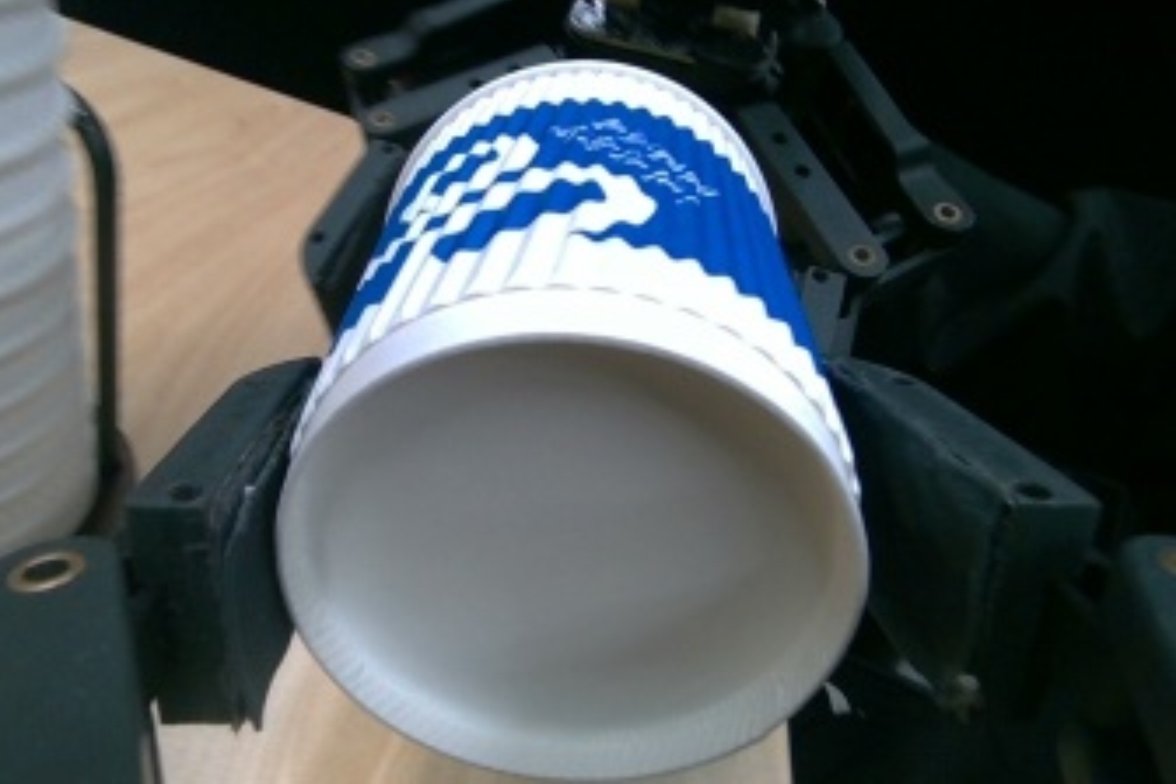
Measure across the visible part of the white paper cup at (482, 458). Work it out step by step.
Actual size ≈ 5.3 cm
Edge pixels: (282, 523), (811, 352)
Size in pixels = √((811 - 282)² + (523 - 352)²) = 556 px
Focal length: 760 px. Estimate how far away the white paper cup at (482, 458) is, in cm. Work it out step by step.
Distance = focal length · actual size / size in pixels = 760 · 5.3 / 556 = 7.2 cm
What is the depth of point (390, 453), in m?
0.071
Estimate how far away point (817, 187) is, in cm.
15.2
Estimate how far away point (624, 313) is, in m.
0.063
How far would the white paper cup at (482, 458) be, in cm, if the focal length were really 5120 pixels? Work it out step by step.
Distance = focal length · actual size / size in pixels = 5120 · 5.3 / 556 = 48.8 cm
